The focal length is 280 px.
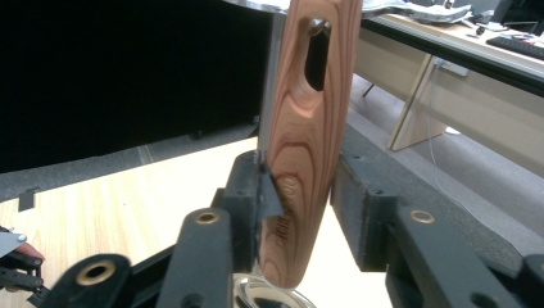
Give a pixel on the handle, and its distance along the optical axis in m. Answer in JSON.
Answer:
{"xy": [308, 128], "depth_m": 0.087}

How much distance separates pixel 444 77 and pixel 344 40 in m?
1.21

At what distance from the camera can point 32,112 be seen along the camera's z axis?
1050 millimetres

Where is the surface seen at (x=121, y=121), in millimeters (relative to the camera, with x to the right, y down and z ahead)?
(-642, -143, 1190)

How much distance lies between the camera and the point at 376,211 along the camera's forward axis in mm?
73

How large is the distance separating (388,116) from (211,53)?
106.2 cm

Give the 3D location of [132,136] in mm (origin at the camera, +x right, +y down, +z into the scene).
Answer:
(-624, -81, 1255)

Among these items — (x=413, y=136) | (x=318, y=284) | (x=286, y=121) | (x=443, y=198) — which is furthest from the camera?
(x=413, y=136)

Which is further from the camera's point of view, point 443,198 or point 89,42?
point 443,198

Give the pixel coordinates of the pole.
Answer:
[270, 71]

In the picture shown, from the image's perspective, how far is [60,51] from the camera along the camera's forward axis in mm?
951

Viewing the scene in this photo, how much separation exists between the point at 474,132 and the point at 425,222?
48.47 inches

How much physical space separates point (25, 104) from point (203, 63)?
0.67 m

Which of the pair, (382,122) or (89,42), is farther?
(382,122)

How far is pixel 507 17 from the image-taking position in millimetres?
1250

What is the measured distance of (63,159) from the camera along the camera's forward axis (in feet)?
4.00

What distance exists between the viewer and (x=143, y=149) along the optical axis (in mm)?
1385

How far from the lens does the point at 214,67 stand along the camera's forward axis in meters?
1.20

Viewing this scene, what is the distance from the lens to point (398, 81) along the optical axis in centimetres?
123.9
